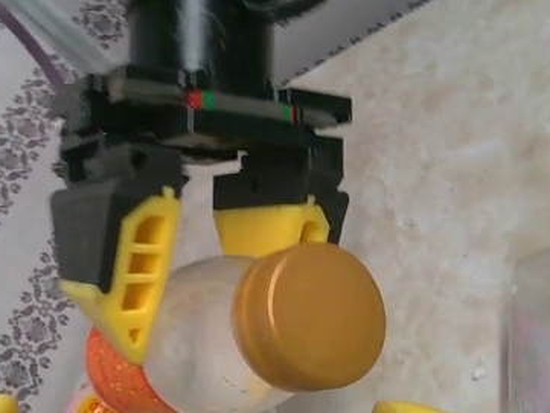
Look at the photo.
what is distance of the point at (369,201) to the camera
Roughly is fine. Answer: 54 centimeters
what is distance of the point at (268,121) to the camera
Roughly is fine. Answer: 21 centimeters
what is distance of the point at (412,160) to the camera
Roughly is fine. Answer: 53 centimeters
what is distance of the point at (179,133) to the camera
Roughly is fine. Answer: 19 centimeters
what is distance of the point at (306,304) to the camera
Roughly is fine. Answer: 16 centimeters
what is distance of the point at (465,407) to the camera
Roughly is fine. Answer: 37 centimeters
